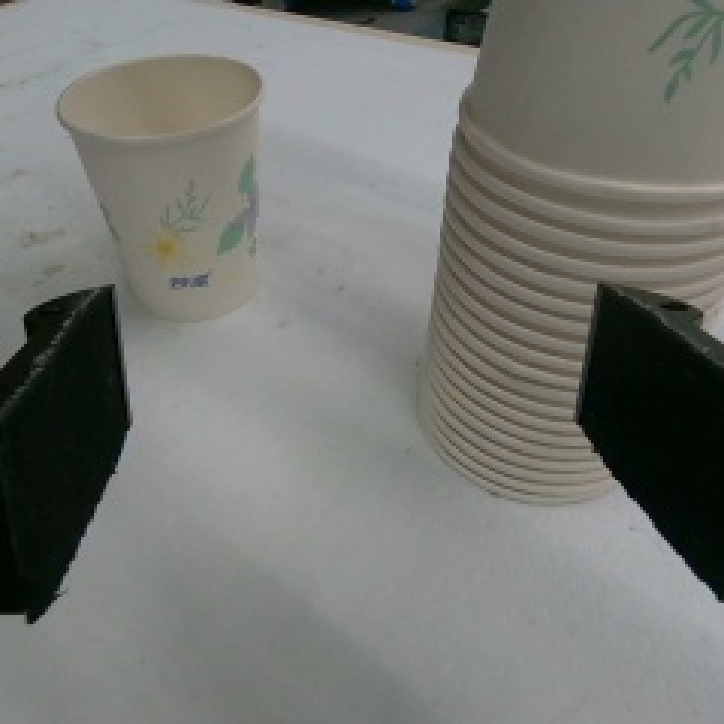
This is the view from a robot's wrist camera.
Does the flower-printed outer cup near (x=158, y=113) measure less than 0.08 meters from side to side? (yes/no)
Yes.
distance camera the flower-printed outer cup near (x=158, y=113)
Approximately 0.25 meters.
